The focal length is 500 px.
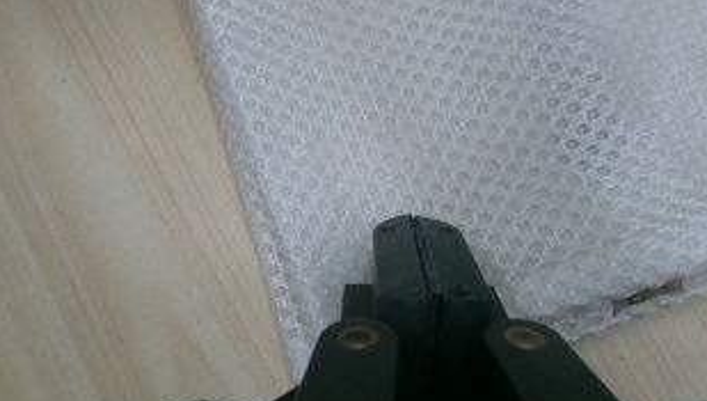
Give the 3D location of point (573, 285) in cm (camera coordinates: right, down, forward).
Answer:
(4.2, 1.6, 9.3)

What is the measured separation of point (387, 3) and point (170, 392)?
0.10 metres

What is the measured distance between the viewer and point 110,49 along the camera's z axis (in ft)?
0.43

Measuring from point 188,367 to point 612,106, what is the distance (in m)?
0.12

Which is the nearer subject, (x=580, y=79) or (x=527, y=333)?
(x=527, y=333)

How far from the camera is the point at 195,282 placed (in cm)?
11.8

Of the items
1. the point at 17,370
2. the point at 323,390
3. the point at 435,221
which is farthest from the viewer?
the point at 17,370

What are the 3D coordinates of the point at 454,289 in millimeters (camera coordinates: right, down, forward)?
(15, 14, 74)

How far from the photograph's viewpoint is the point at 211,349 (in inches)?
4.50

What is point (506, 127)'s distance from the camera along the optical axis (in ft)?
0.38

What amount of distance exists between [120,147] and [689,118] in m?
0.14

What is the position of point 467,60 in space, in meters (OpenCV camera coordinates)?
(0.027, -0.033, 0.118)

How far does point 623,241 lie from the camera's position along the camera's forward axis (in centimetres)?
11.0

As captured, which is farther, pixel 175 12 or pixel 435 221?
pixel 175 12

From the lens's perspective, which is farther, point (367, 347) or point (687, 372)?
point (687, 372)

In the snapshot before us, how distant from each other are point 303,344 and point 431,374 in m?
0.04

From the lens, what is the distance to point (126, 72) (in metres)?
0.13

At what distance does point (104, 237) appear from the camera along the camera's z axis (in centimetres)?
12.1

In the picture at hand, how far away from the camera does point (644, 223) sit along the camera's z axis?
0.363ft

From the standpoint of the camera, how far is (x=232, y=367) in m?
0.11

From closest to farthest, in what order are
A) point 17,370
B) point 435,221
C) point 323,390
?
point 323,390 → point 435,221 → point 17,370
